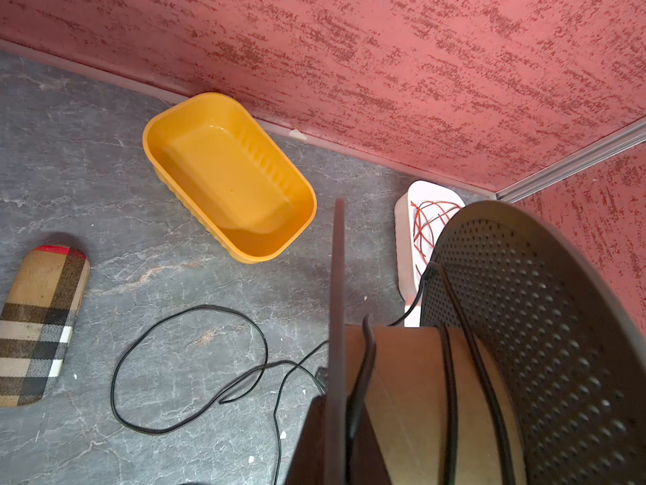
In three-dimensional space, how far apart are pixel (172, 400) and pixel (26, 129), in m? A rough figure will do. Looks like 0.38 m.
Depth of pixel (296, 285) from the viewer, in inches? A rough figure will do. Approximately 20 in.
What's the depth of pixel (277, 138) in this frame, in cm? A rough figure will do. It's about 58 cm away.
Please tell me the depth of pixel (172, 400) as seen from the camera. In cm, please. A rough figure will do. Roughly 40 cm.
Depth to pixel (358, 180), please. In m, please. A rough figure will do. I'd say 0.64 m.
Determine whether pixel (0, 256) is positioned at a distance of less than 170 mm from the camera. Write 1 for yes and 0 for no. 0
